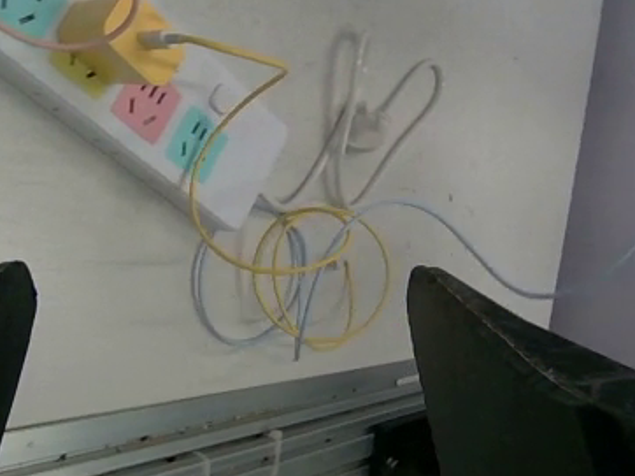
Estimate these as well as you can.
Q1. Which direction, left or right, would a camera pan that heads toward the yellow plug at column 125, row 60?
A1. left

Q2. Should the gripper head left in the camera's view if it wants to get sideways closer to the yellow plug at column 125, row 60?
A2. yes

